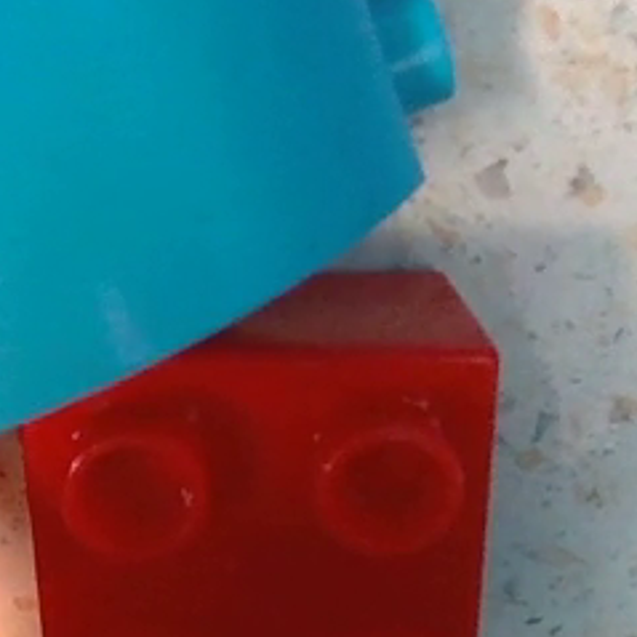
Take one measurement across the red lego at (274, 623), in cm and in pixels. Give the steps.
Physical span ≈ 3.0 cm
Opposite edges: (41, 623), (478, 623)
Span in pixels = 478 - 41 = 437 px
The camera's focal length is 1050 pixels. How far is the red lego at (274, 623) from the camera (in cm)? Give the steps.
Distance = focal length * physical span / span in pixels = 1050 * 3.0 / 437 = 7.2 cm
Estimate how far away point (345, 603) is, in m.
0.070
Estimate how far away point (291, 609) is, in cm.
7.0
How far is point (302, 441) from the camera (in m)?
0.067
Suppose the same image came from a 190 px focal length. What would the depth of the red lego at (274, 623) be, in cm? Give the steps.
Distance = focal length * physical span / span in pixels = 190 * 3.0 / 437 = 1.3 cm
